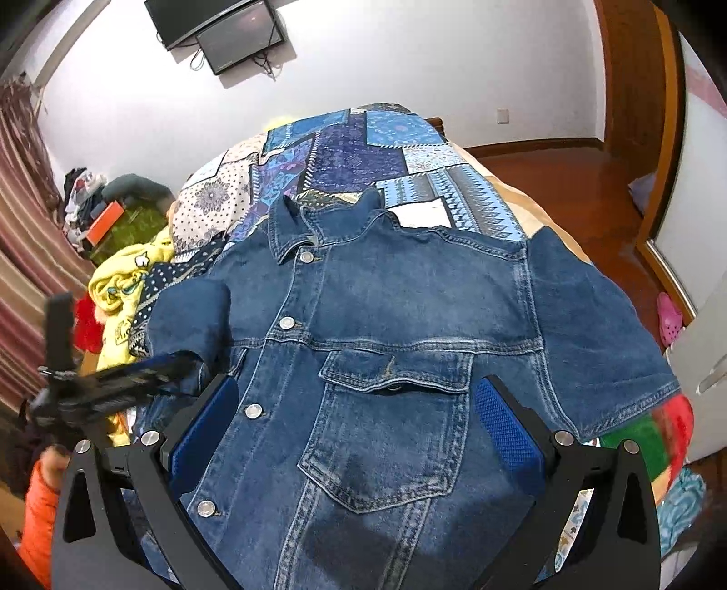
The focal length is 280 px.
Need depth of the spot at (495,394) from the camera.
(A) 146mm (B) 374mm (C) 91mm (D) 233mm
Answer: C
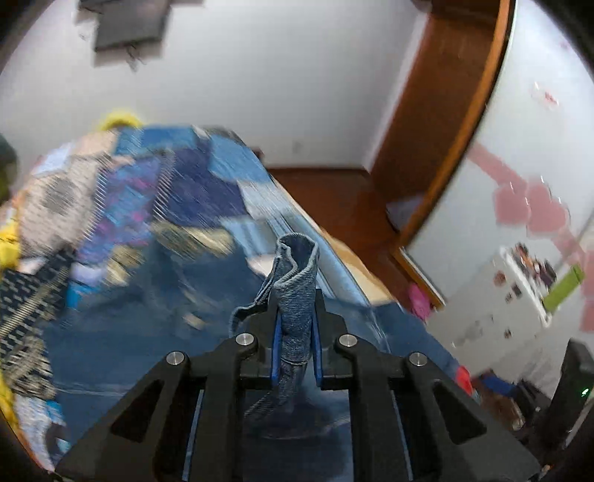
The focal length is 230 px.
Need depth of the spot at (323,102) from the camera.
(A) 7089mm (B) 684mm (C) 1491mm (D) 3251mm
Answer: C
